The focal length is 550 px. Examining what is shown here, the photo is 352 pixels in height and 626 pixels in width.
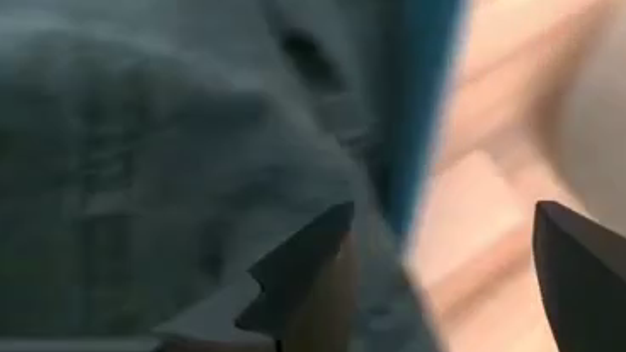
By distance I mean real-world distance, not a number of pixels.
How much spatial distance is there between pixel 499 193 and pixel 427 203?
0.120 ft

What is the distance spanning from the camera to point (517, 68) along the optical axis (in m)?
0.270

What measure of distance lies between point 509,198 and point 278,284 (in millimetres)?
215

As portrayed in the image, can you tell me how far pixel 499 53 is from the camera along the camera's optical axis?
271 millimetres

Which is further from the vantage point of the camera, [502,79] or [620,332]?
[502,79]

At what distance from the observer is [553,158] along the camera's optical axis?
0.264 metres

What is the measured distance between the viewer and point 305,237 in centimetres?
9.0

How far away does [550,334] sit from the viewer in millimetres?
255

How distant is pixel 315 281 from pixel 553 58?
9.66 inches

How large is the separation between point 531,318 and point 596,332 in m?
0.196

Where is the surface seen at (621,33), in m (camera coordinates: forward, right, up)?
(0.228, 0.140, 0.065)

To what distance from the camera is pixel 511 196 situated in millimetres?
263

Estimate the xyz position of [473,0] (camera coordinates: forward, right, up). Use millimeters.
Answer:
(274, 84, 92)

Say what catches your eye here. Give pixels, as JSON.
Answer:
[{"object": "grey-green hat", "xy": [55, 79]}]

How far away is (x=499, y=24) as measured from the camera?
27.3 cm

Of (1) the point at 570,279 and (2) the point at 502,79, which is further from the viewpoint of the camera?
(2) the point at 502,79

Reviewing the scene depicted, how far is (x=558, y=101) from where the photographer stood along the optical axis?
0.268m
